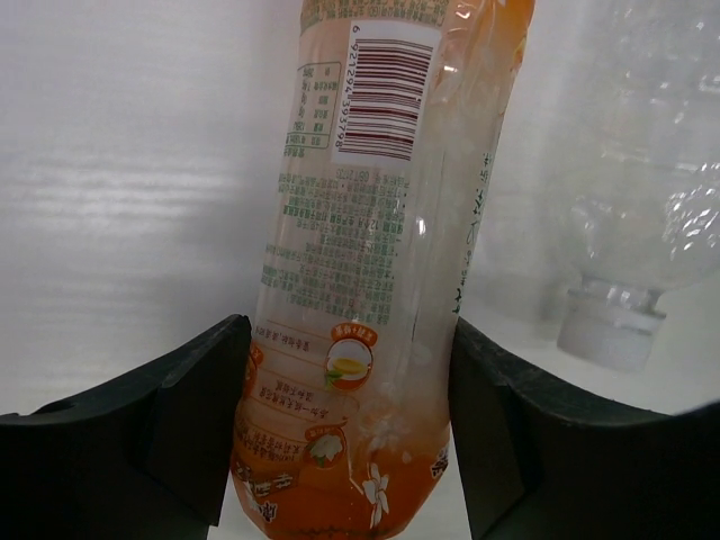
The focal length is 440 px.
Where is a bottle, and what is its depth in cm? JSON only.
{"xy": [406, 81], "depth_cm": 10.3}
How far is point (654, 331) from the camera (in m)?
0.15
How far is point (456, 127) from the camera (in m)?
0.11
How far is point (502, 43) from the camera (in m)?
0.11
